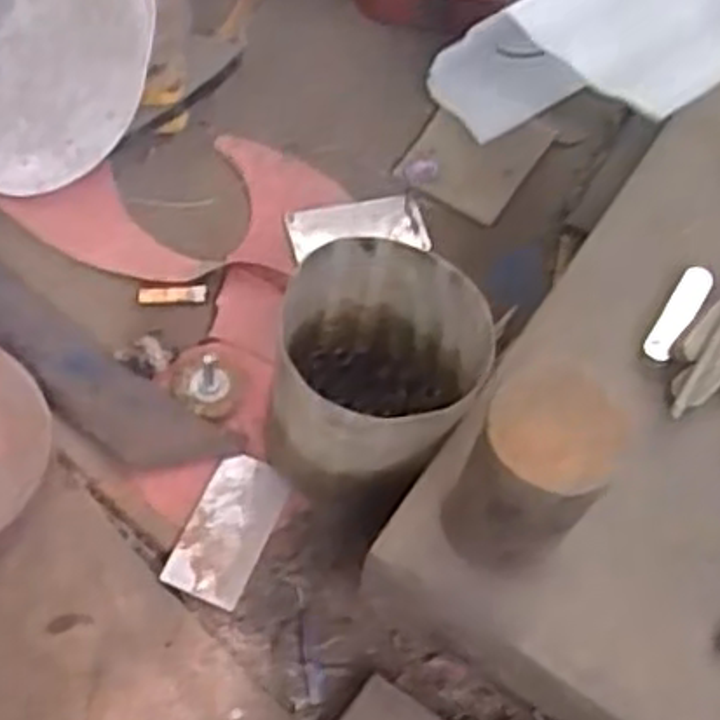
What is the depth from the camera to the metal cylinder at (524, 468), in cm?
42.5
